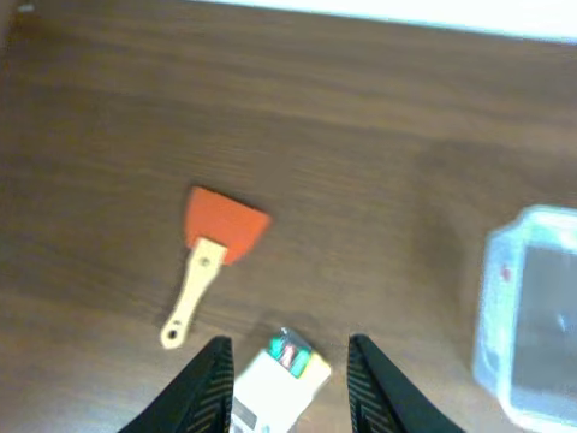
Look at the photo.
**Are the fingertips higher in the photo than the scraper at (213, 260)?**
No.

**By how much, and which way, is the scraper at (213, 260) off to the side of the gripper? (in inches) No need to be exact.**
4 in left, approximately.

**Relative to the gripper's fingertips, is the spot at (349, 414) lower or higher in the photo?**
The spot at (349, 414) is lower in the photo.

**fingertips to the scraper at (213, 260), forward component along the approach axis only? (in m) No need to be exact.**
The scraper at (213, 260) is 0.31 m ahead.

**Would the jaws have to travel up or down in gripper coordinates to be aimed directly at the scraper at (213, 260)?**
Move the gripper down.

